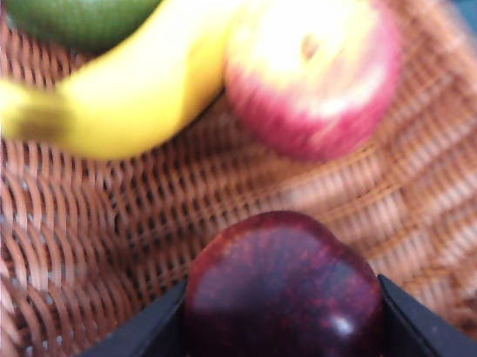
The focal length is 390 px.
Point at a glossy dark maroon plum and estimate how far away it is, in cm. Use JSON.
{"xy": [285, 307], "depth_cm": 9.2}
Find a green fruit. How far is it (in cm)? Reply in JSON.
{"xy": [83, 17], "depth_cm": 17.3}
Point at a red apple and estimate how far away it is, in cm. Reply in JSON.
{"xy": [312, 69], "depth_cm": 14.0}
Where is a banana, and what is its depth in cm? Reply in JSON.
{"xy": [137, 93], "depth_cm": 14.9}
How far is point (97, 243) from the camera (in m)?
0.17
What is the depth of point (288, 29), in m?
0.14
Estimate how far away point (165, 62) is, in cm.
16.0
